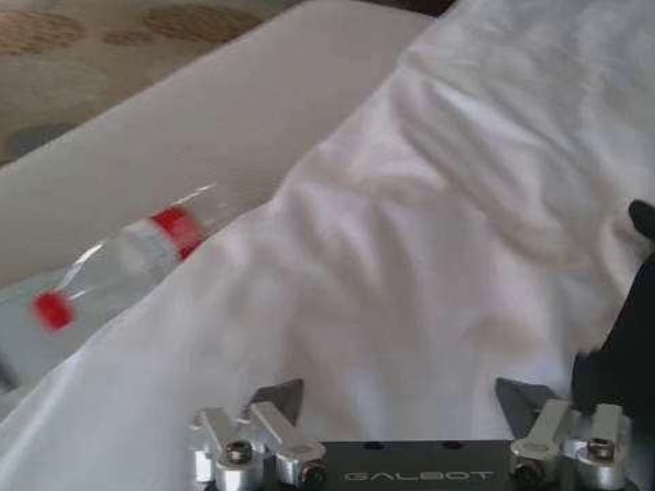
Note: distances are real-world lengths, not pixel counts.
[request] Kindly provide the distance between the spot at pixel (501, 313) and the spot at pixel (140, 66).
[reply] 2091 mm.
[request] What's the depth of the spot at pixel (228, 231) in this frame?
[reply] 341 mm.
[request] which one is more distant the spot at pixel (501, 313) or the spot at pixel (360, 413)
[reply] The spot at pixel (501, 313).
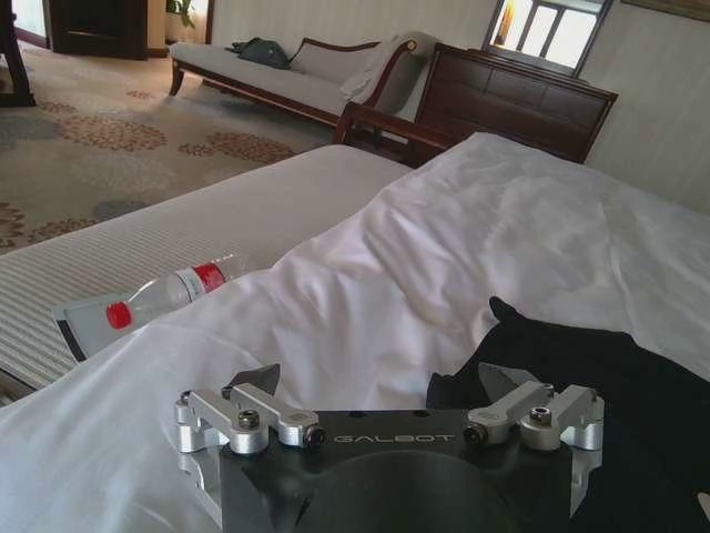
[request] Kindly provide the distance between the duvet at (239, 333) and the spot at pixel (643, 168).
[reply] 3441 mm.
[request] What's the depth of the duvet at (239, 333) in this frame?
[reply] 341 mm.
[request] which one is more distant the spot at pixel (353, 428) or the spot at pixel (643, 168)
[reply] The spot at pixel (643, 168).
